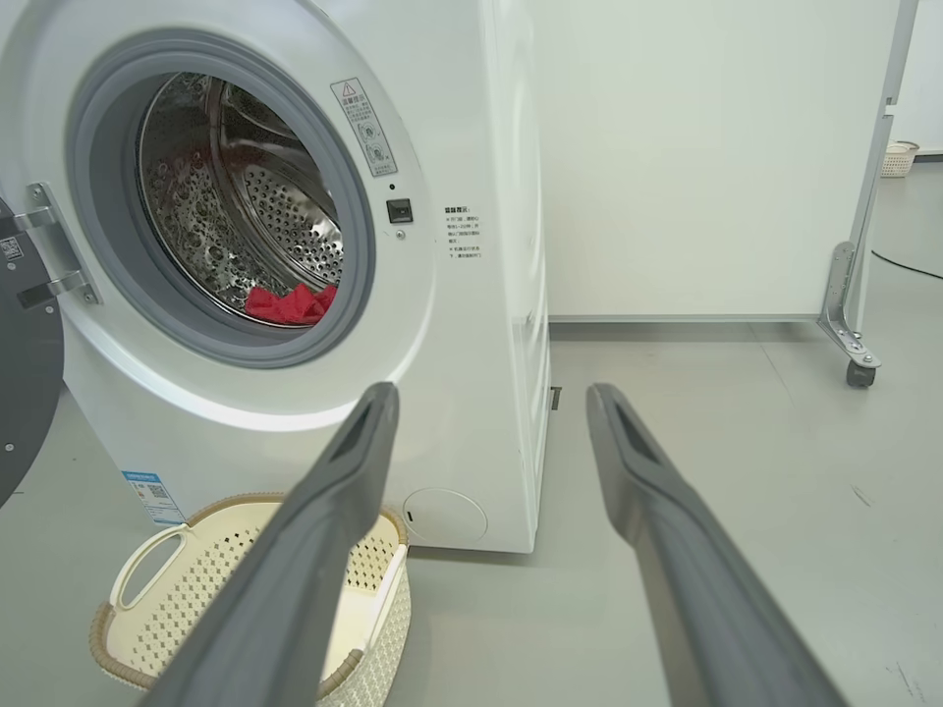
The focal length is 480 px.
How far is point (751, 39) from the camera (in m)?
0.720
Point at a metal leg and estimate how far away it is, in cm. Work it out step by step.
Pixel: (859, 376)
Edge pixels: (831, 262), (858, 386)
Apparent size = √((858 - 831)² + (386 - 262)²) = 127 px
Real size ≈ 23.7 cm
Distance = focal length · real size / apparent size = 480 · 23.7 / 127 = 89.6 cm
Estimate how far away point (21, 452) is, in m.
0.457
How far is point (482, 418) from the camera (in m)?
0.499
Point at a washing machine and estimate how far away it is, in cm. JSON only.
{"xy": [231, 185], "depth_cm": 79.2}
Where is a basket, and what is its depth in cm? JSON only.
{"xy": [139, 629], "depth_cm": 46.4}
